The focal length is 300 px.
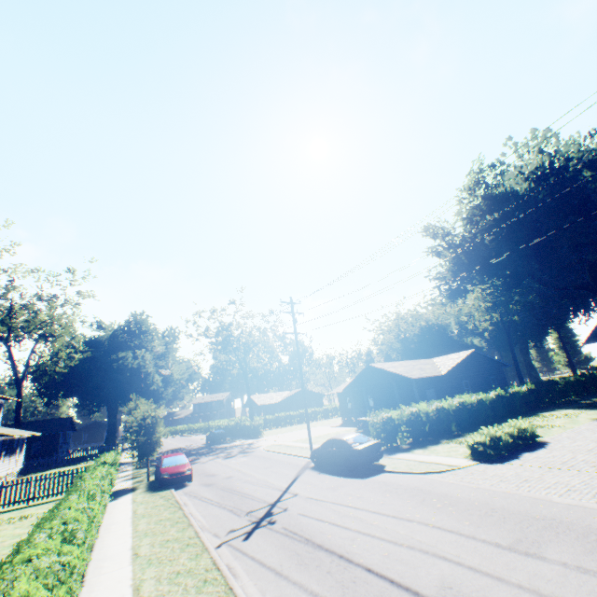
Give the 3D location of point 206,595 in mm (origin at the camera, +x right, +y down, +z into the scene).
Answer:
(-2001, 6470, 6500)

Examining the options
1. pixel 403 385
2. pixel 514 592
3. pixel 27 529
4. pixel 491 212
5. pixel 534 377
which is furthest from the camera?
pixel 534 377

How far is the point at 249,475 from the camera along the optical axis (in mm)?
18281

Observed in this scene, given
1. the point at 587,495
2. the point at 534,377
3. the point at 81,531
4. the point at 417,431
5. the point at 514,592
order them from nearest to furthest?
the point at 514,592, the point at 81,531, the point at 587,495, the point at 417,431, the point at 534,377

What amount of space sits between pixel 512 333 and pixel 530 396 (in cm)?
4280

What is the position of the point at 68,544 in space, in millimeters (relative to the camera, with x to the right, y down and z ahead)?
(-4959, 5301, 6438)

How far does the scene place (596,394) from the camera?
34719 mm

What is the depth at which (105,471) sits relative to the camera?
592 inches

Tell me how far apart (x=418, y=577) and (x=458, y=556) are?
1255 millimetres

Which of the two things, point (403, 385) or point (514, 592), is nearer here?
point (514, 592)

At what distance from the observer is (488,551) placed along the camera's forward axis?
22.3ft

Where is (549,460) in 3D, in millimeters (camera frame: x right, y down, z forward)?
(10751, 6921, 12766)

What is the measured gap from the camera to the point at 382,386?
38.5 meters

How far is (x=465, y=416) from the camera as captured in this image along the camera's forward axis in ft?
78.9

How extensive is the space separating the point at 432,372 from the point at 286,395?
43.1 meters

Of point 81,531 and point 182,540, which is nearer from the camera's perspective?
point 81,531

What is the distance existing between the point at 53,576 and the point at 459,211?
52.3 metres

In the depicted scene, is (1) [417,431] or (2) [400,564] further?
(1) [417,431]

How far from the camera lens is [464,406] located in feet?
80.6

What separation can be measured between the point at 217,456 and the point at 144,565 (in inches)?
849

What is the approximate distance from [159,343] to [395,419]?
61.7 metres

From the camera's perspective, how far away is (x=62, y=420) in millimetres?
47438

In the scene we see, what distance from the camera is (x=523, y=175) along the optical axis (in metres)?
38.4
